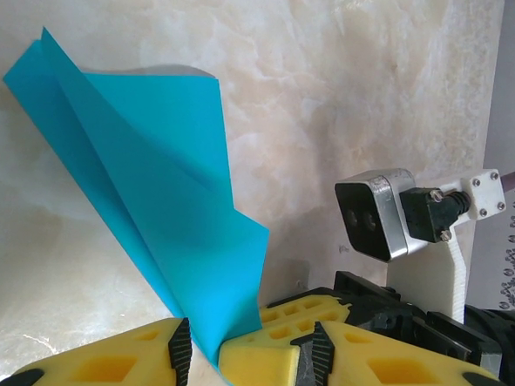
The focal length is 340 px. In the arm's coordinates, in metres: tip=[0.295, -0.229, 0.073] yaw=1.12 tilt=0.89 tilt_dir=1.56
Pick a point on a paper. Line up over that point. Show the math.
Paper: pixel (169, 199)
Where the gripper would land: (139, 286)
Error right in the picture: about 0.007 m
Error up in the picture: about 0.034 m
Picture right, in the arm's axes = (cos(yaw), sin(yaw)) = (cos(1.12), sin(1.12)) = (0.436, 0.900)
Picture up, in the arm's axes = (-sin(yaw), cos(yaw)) = (-0.900, 0.436)
Move = error right * picture right + error up * picture up = 0.007 * (0.436, 0.900) + 0.034 * (-0.900, 0.436) = (-0.028, 0.021) m
New position = tip + move = (0.295, -0.229) + (-0.028, 0.021) = (0.267, -0.208) m
Distance to move = sqrt((-0.028)^2 + 0.021^2) = 0.035 m
Lined up to begin with (within 0.02 m)? 0.035 >= 0.02, so no
